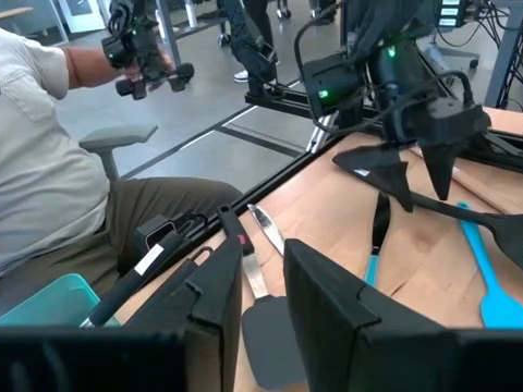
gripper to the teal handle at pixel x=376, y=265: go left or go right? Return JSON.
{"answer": "right"}

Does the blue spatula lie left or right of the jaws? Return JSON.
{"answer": "right"}

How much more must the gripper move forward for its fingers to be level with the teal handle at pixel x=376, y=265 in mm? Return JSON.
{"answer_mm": 255}

